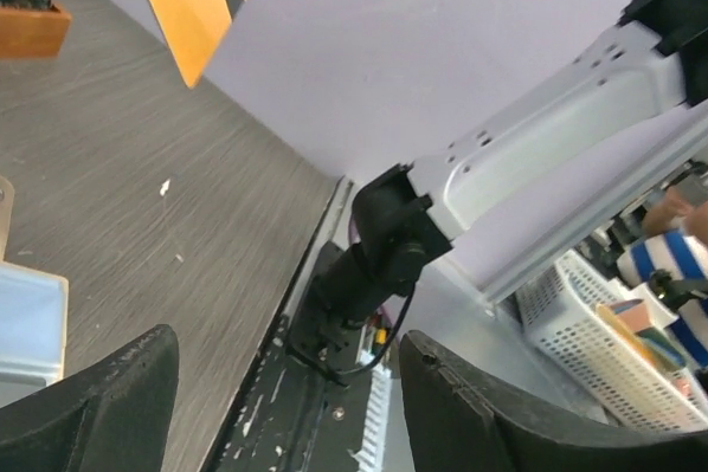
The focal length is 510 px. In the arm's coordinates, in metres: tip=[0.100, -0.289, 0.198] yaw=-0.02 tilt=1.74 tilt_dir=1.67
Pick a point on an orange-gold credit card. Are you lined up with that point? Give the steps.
Orange-gold credit card: pixel (197, 14)
Spot straight below the gripper: below the picture
Error right in the picture ≈ -0.064 m
Error up in the picture ≈ 0.044 m
Picture right, in the arm's axes = (cos(yaw), sin(yaw)) = (cos(-0.02), sin(-0.02)) = (1.000, -0.020)
Picture up, in the arm's axes = (-sin(yaw), cos(yaw)) = (0.020, 1.000)
Move = error right · picture right + error up · picture up = -0.064 · (1.000, -0.020) + 0.044 · (0.020, 1.000) = (-0.063, 0.045) m
Goal = tip + move = (0.100, -0.289) + (-0.063, 0.045) = (0.037, -0.244) m
Distance to move = √((-0.063)² + 0.045²) = 0.077 m
Lined up (within 0.02 m)? 0.077 ≥ 0.02, so no
